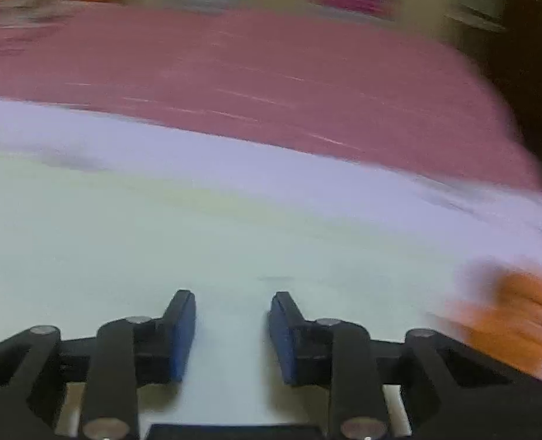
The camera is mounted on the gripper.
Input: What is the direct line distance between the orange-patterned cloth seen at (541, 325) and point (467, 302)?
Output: Roughly 43 mm.
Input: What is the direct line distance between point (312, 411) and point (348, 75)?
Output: Roughly 1173 mm.
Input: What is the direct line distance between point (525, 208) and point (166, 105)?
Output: Roughly 791 mm.
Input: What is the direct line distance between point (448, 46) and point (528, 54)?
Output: Roughly 1153 mm.
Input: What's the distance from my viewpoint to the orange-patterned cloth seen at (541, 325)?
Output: Estimated at 181 mm.
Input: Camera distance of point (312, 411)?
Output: Estimated at 126 mm.
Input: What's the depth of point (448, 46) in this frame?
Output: Estimated at 1739 mm.
